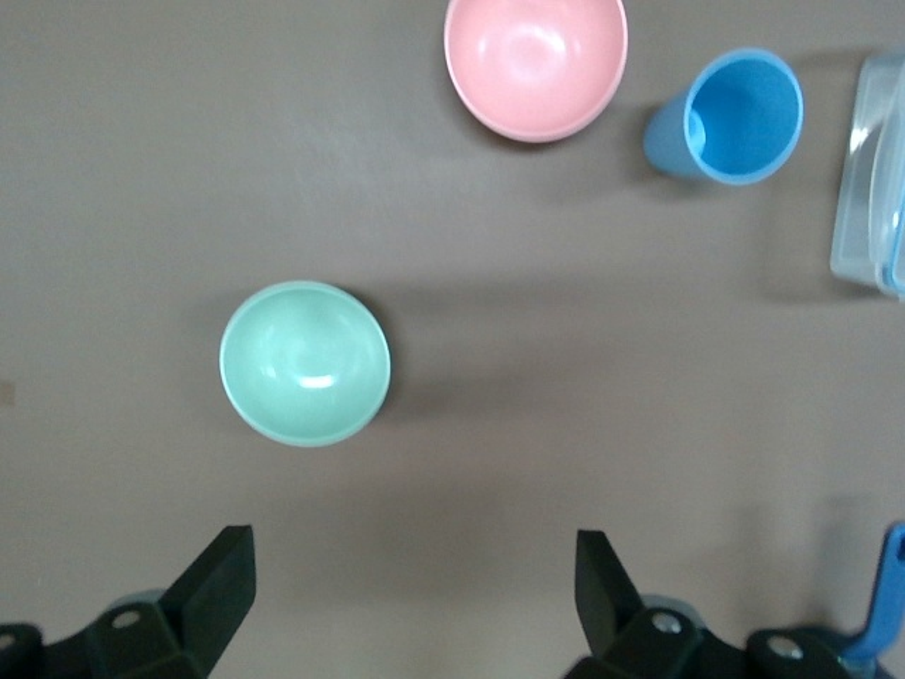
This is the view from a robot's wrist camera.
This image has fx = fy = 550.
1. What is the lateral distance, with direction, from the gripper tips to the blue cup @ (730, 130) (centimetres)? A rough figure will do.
Right 24 cm
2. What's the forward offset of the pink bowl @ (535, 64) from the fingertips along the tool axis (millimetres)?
Around 308 mm
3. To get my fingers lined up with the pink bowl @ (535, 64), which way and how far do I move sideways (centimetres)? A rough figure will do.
Right 8 cm
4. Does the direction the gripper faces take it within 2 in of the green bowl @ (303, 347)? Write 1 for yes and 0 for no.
0
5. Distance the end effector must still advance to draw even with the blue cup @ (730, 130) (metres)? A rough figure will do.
Around 0.30 m
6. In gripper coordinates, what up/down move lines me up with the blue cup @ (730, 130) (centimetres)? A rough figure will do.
Up 20 cm
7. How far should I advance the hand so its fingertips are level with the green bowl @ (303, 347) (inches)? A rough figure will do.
Around 13 in
